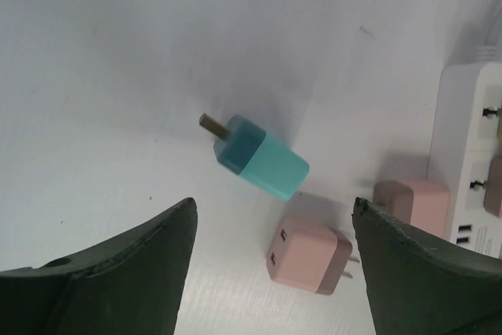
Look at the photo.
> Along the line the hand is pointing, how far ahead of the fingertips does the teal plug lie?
0.020 meters
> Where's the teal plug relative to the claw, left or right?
Left
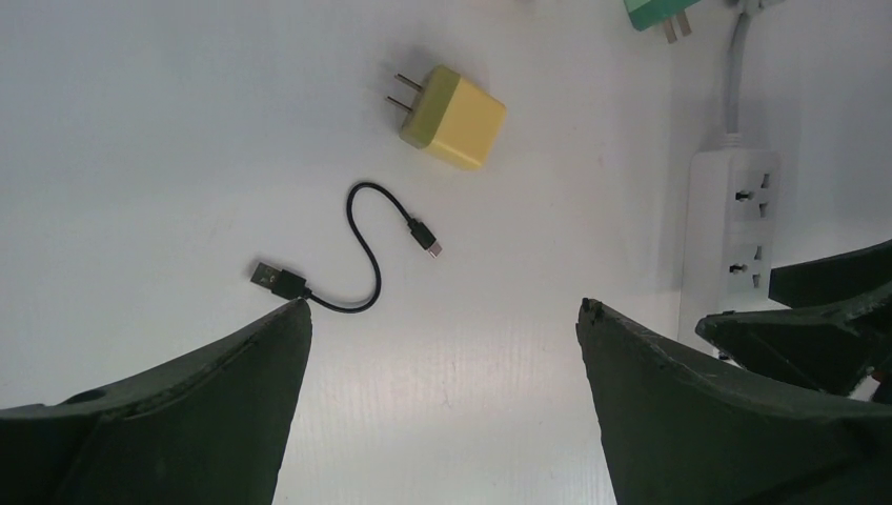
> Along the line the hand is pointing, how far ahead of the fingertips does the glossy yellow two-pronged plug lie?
0.122 meters
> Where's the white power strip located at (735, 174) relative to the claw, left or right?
Right
